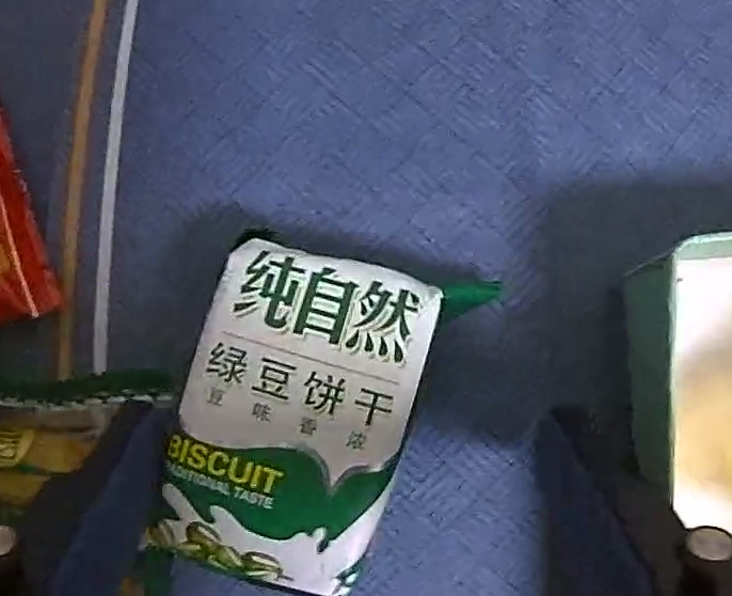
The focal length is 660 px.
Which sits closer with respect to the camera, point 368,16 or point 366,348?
point 366,348

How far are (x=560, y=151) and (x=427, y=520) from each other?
0.085m

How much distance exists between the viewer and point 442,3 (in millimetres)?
148

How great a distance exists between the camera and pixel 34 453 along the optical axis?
0.132 metres

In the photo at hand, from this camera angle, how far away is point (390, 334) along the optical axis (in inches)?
4.60

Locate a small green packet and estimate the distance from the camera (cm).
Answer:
[14, 435], 13.5 cm

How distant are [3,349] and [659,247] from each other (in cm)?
15.6

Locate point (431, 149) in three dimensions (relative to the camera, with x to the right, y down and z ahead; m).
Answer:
(0.015, -0.033, 0.142)

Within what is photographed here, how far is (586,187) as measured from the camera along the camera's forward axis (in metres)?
0.139

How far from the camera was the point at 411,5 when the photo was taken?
0.486 ft

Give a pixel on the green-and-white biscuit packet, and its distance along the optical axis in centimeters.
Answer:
(302,424), 11.4 centimeters

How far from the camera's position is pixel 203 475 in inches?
4.50

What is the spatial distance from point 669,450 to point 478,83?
0.090 meters

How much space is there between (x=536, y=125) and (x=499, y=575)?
99 mm

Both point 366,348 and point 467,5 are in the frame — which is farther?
point 467,5

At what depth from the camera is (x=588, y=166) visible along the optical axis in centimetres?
13.9

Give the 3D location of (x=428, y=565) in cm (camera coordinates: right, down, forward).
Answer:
(1.3, 5.7, 13.0)

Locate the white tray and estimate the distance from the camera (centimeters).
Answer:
[654,328], 11.6 centimeters

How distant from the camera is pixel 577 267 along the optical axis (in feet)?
0.448
